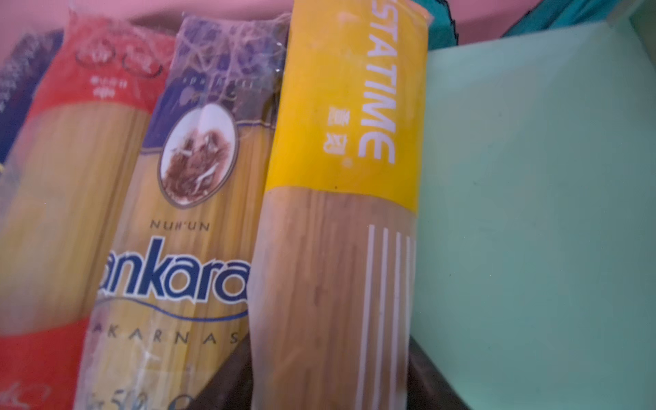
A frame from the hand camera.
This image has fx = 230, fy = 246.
**Should the Ankara pack at pixel x=185, y=248 go left or right if it is to be horizontally centred in this photo?**
right

**Which object has the larger distance to the gripper's fingertips, the red pack at pixel x=64, y=170 or the yellow pack at pixel x=341, y=213?**
the red pack

**is the red pack at pixel x=64, y=170 down or up from the Ankara pack at pixel x=185, y=248 in the photo? one word answer**
up

**Along the gripper's pointing axis, does a displacement of 10 mm leave the fingertips short of the plane level with the Ankara pack at pixel x=185, y=248? (Y/N)**
Y

